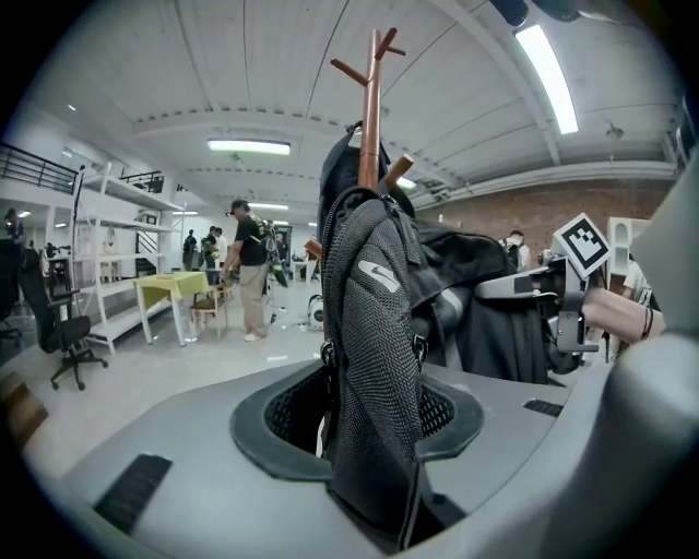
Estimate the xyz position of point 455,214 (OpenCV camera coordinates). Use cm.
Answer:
(231.8, -144.2, 320.2)

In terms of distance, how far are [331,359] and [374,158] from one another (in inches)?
11.43

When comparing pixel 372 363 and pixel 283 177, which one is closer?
pixel 372 363

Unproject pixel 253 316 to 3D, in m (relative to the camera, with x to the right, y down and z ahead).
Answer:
(-1.236, 0.470, 1.878)

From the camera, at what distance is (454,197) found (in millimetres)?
2939

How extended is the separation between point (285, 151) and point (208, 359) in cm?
286.6

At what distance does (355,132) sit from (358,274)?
1.035 feet

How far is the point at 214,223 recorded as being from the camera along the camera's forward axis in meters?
4.041

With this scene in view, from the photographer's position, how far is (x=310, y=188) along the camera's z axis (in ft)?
13.161

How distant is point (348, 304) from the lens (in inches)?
3.37

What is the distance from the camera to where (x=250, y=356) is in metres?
1.617

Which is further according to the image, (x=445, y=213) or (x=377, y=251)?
(x=445, y=213)

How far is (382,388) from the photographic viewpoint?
6.6cm

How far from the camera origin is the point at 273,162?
271.8 centimetres

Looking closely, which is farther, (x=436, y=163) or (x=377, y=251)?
(x=436, y=163)

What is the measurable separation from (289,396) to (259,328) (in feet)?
7.573

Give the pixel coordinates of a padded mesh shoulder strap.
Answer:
(371, 349)

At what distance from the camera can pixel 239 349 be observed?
1677 mm
